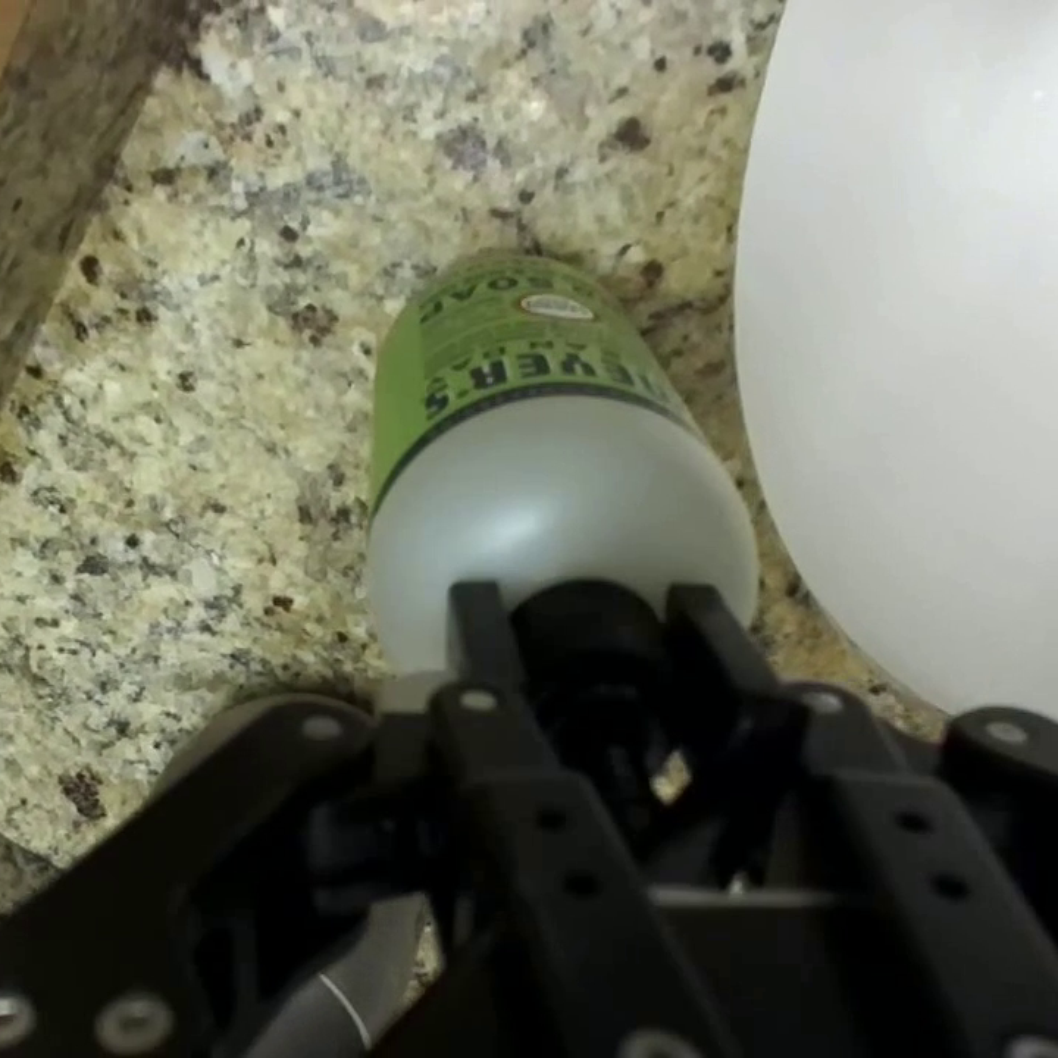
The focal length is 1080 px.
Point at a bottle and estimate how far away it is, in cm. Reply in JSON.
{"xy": [548, 484], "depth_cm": 16.7}
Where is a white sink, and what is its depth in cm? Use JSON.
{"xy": [1049, 368], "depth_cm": 27.2}
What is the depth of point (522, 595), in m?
0.167
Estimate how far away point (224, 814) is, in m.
0.104
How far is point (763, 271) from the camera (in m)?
0.272
